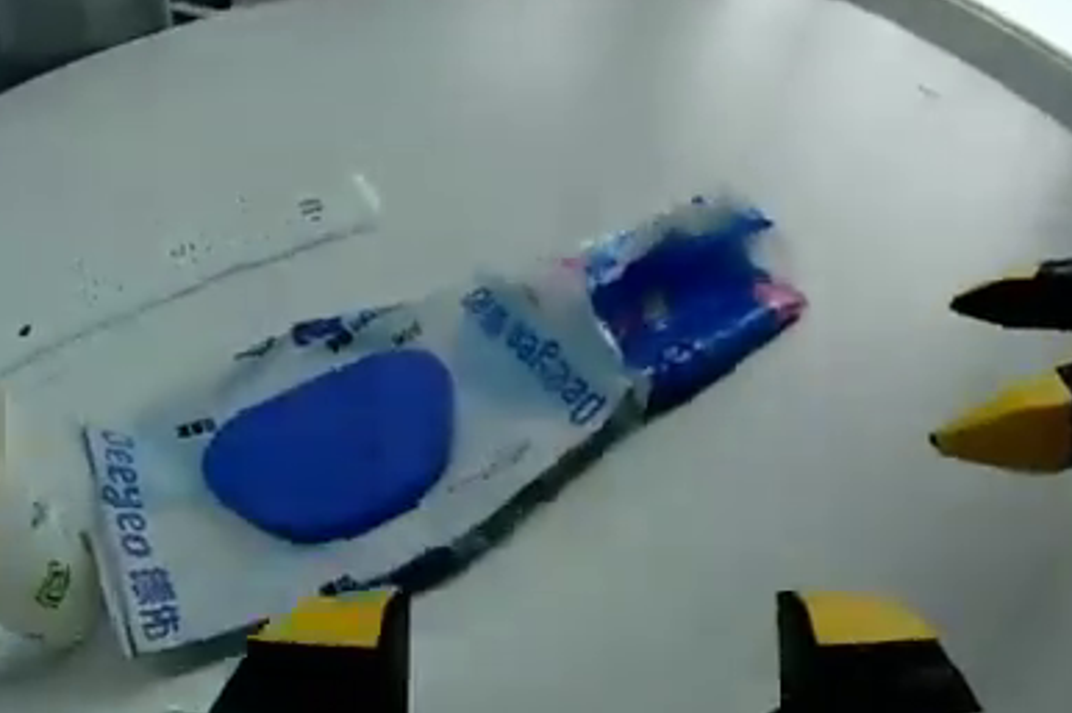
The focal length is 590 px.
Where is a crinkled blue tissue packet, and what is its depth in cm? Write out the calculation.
Location: (698, 289)
Edges: (656, 220), (738, 362)
Span in pixels = √((738 − 656)² + (362 − 220)²) = 164 px
True span ≈ 8.0 cm
Distance from the camera = focal length × true span ÷ span in pixels = 590 × 8.0 ÷ 164 = 28.8 cm
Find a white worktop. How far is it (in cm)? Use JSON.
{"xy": [590, 112], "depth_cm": 45.9}
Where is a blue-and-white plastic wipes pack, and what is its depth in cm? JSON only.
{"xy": [329, 459], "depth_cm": 20.2}
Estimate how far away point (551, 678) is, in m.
0.171
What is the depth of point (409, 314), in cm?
26.0
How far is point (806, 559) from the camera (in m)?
0.215
